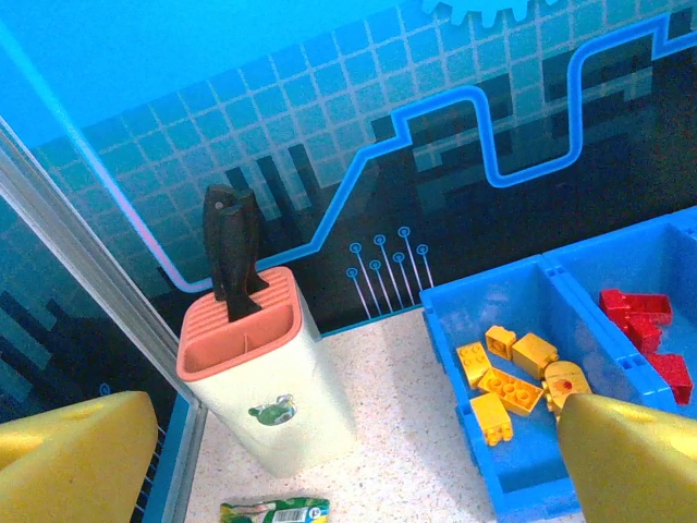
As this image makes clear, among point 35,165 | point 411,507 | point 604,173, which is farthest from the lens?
point 604,173

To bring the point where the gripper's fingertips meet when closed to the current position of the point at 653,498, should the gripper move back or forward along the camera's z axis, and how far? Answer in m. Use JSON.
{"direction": "back", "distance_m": 0.028}

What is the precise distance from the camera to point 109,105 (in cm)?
48.5

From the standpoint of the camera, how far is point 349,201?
1.903ft

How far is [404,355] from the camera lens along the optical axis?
0.595 m

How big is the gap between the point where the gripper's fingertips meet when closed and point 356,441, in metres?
0.459

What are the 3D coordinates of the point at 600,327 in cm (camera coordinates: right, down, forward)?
(23.9, 6.3, 39.8)

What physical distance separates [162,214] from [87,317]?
165 millimetres

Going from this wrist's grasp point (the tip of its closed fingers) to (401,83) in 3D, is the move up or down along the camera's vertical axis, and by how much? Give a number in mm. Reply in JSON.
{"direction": "up", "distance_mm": 246}

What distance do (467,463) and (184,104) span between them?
0.514 meters

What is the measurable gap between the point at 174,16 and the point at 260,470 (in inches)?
20.86

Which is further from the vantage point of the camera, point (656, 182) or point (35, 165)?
point (656, 182)

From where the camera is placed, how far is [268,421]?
0.441 m

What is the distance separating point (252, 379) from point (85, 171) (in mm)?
348

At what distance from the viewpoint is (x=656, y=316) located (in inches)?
19.23

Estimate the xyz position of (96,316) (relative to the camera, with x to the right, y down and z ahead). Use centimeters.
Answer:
(-33.8, 7.5, 56.4)

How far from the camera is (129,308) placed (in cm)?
60.3

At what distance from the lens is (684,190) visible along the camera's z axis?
0.617 metres

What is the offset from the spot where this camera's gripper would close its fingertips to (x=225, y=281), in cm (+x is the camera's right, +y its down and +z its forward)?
(-12.2, -1.4, 32.5)

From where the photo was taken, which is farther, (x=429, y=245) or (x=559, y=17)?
(x=429, y=245)

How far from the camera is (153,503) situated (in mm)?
545

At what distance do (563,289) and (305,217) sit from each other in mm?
333

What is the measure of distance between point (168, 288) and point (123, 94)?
0.275 m

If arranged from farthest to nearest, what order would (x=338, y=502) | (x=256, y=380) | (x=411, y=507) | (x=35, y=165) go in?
(x=35, y=165) → (x=338, y=502) → (x=411, y=507) → (x=256, y=380)

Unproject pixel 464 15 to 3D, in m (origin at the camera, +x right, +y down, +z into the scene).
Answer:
(0.130, -0.274, 0.470)

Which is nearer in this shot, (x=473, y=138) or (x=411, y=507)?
(x=411, y=507)

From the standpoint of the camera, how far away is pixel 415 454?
476 mm
